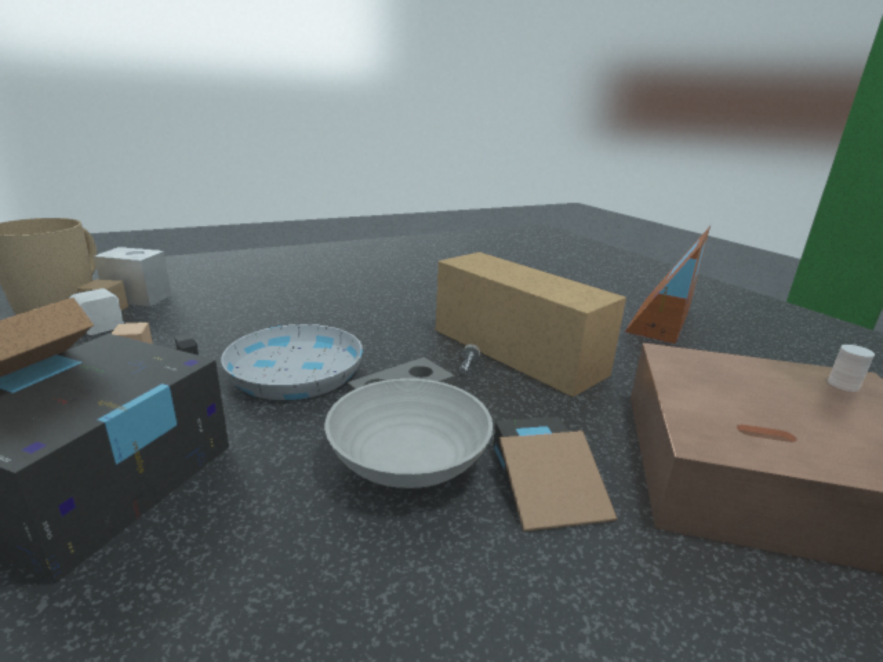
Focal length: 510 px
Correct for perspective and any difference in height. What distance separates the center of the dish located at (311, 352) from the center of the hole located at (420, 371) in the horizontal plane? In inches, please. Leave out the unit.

5

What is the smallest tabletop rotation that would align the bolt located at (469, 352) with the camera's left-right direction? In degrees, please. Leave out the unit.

75

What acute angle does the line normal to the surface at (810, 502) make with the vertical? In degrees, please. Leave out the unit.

90

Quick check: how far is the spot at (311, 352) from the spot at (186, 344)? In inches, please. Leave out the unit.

5

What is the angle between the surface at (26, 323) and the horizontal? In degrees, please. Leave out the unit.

53

